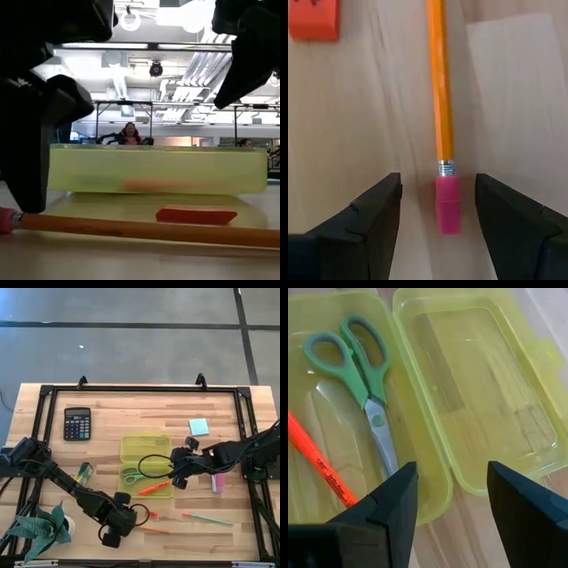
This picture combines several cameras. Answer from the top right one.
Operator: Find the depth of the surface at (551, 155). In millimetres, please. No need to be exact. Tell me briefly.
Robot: Estimated at 124 millimetres.
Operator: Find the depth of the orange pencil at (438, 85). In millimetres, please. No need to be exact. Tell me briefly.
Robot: Estimated at 110 millimetres.
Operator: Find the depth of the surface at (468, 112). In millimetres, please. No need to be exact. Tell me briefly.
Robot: Estimated at 119 millimetres.
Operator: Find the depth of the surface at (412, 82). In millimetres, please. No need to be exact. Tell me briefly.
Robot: Estimated at 116 millimetres.
